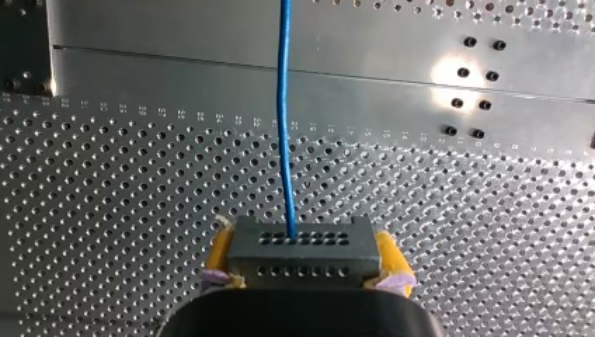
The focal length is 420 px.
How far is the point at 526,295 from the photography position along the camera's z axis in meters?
0.52

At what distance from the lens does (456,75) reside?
0.43 m

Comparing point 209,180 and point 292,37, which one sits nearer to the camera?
point 292,37

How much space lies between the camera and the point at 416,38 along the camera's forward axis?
42.3cm

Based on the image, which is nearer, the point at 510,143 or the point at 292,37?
the point at 292,37

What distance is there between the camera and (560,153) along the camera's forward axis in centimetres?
46.2

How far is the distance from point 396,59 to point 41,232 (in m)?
0.44

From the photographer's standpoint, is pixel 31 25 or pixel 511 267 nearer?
pixel 31 25

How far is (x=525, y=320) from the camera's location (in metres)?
0.53

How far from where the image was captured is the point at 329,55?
0.43 meters

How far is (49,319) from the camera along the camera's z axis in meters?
0.52

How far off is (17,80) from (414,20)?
0.40m

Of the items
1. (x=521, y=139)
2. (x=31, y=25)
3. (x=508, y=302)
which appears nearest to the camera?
(x=31, y=25)

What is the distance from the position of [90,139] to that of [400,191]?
0.34 metres

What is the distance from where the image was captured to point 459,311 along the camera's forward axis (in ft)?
1.72

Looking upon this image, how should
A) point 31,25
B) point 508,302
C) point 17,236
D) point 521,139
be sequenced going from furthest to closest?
point 508,302, point 17,236, point 521,139, point 31,25

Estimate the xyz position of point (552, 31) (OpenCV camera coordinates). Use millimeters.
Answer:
(252, -148, 422)

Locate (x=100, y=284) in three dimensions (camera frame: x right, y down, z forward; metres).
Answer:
(-0.238, 0.124, 0.507)

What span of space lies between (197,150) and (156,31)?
0.12 metres

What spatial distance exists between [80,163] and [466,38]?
0.42 metres

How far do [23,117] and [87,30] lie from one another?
0.386ft

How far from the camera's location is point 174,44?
422 mm

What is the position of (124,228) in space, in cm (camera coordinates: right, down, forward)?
(-20.0, 5.5, 48.4)
